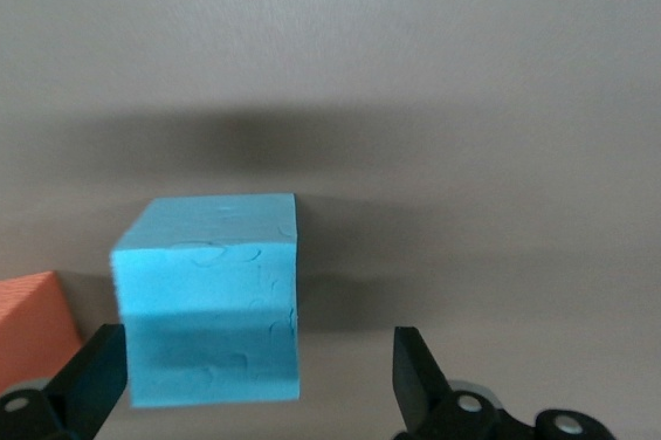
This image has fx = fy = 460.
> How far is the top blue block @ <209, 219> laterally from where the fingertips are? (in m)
0.020 metres to the left
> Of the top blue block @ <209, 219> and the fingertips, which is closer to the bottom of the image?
the fingertips
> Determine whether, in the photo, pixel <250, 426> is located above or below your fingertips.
below
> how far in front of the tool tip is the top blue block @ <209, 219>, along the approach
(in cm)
1.0 centimetres
